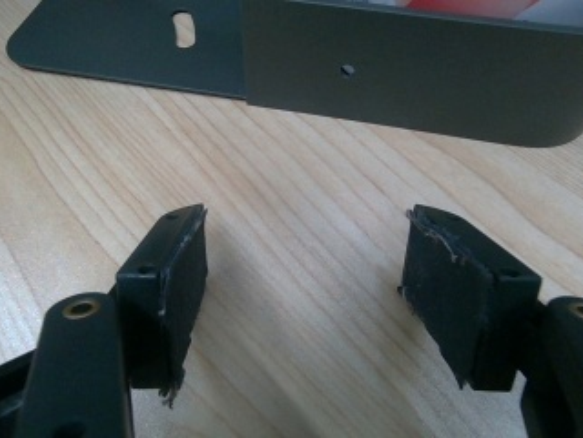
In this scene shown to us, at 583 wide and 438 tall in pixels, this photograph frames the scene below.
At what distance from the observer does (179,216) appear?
3.32 inches

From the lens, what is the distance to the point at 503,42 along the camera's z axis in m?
0.107

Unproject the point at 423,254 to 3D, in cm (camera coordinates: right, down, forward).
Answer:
(2.7, 0.7, 8.4)

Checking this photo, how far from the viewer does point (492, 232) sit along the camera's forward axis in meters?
0.120

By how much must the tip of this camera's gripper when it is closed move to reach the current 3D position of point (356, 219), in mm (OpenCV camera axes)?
(17, -6, 7)

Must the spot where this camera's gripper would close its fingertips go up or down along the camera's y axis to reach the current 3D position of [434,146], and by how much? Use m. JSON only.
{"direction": "up", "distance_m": 0.030}

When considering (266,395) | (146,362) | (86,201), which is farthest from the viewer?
(86,201)

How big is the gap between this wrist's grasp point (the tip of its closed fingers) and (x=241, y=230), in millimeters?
17

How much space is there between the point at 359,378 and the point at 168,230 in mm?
58

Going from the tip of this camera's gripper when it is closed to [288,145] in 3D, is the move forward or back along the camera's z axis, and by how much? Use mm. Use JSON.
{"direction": "forward", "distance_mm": 20}

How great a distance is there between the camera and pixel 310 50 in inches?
4.64

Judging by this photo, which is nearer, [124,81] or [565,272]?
[565,272]

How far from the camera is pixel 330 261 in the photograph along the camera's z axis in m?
0.112

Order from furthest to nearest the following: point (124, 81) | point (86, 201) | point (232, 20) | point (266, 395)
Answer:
point (232, 20) → point (124, 81) → point (86, 201) → point (266, 395)

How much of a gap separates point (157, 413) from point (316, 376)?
0.126ft

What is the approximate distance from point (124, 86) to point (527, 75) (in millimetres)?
132

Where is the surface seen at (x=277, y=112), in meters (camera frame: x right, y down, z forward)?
(-0.005, -0.038, 0.140)

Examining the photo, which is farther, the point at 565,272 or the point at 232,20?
the point at 232,20

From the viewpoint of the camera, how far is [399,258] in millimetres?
114

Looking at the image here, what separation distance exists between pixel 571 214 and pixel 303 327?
0.089 meters

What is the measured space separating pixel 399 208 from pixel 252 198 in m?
0.045

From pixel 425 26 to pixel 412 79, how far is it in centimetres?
1.7

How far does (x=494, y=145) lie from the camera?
13.7 cm

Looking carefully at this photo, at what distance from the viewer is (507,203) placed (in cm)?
12.5

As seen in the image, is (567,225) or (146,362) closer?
(146,362)

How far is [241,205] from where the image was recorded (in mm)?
120

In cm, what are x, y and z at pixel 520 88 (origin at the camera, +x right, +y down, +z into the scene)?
(6.6, -3.8, 11.8)
